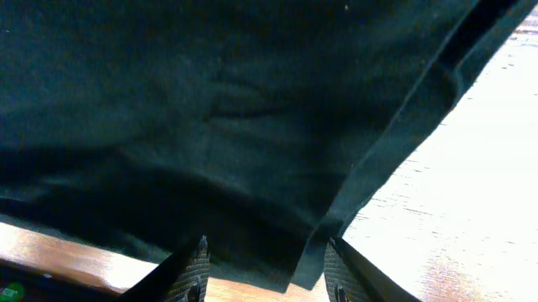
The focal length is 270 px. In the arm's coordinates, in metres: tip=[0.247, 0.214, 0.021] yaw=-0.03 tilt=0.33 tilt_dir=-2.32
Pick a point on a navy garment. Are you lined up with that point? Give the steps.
Navy garment: pixel (219, 118)
Where the gripper would land: (282, 187)
Offset right in the image ≈ -0.027 m
Offset up in the image ≈ 0.030 m
Image right, in the arm's axes = (cos(yaw), sin(yaw)) = (cos(-0.03), sin(-0.03)) = (1.000, -0.030)
Image up, in the arm's axes = (-sin(yaw), cos(yaw)) = (0.030, 1.000)
Move = offset right * image right + offset up * image up = -0.027 * (1.000, -0.030) + 0.030 * (0.030, 1.000) = (-0.026, 0.031) m
Target = tip + move = (0.247, 0.214) + (-0.026, 0.031) = (0.221, 0.245) m
Distance to move = sqrt((-0.026)^2 + 0.031^2) = 0.040 m
Lined up (within 0.02 m)? 0.040 >= 0.02, so no
